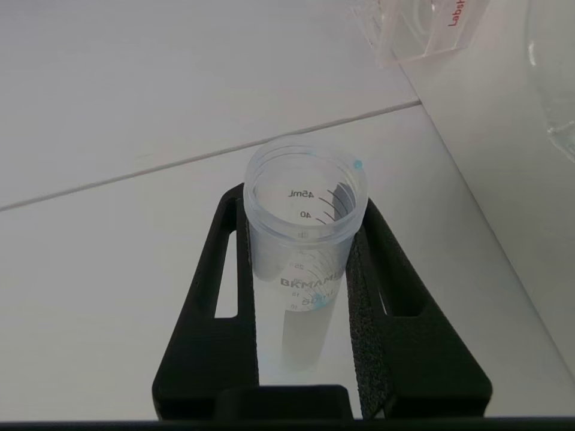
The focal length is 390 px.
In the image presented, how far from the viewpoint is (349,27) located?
453 millimetres

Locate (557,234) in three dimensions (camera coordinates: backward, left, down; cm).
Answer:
(-30.1, -20.3, 1.5)

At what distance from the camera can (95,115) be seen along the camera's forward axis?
406 millimetres

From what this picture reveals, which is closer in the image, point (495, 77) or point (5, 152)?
point (495, 77)

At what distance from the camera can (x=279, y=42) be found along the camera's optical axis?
1.451 ft

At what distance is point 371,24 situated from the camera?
0.299 m

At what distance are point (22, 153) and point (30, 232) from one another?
9.4 cm

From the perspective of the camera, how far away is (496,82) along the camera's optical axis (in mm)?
319

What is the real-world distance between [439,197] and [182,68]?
0.308 meters

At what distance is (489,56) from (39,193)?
1.400 feet

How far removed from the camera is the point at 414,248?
358mm

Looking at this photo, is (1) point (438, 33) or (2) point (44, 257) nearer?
(1) point (438, 33)

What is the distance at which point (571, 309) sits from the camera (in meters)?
0.303

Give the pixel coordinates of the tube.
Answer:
[305, 230]

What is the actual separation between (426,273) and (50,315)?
334mm

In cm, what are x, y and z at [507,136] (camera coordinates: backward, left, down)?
(-32.6, -18.0, -6.5)

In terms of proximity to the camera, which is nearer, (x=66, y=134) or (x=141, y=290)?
(x=141, y=290)

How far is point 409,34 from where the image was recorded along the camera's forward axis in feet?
0.987
